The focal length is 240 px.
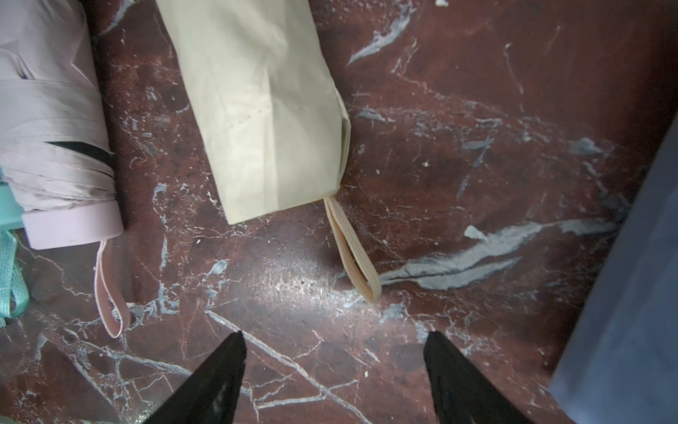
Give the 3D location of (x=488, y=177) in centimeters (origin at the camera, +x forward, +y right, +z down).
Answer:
(11.2, 7.3, -1.4)

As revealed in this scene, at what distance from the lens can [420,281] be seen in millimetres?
126

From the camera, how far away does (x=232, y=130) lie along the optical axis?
0.093 meters

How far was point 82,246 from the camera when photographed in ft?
0.609

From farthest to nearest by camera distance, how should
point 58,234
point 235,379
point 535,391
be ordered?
1. point 58,234
2. point 535,391
3. point 235,379

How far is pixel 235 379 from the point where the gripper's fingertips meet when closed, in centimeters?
3.8

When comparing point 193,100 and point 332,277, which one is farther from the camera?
point 332,277

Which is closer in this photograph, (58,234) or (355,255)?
(355,255)

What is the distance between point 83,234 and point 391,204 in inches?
7.41

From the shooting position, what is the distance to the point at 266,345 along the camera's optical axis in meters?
0.155

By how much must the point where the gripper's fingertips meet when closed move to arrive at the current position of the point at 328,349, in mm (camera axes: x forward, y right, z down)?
(49, -4, 29)

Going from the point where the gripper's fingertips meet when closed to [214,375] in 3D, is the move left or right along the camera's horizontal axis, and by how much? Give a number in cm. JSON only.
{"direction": "left", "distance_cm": 3.7}

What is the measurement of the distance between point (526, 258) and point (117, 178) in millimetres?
254

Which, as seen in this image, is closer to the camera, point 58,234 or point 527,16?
point 527,16

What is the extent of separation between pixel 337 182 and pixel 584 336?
119 mm

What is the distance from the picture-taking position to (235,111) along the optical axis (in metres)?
0.091

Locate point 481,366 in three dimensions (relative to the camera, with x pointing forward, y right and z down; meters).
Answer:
(0.123, 0.077, 0.076)

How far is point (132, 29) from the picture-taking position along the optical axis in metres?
0.150

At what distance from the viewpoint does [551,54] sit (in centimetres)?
10.1

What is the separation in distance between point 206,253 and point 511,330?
0.589ft

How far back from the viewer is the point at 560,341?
0.372 ft

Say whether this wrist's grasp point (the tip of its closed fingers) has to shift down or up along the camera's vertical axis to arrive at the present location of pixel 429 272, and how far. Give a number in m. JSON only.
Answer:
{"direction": "up", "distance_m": 0.020}

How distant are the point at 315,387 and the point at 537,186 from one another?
160 millimetres

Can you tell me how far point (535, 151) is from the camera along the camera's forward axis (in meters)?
0.107

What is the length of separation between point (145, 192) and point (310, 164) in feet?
0.461

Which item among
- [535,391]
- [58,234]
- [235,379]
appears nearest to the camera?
[235,379]

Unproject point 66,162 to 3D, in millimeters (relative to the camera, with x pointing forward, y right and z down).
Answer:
(139, -157, -25)
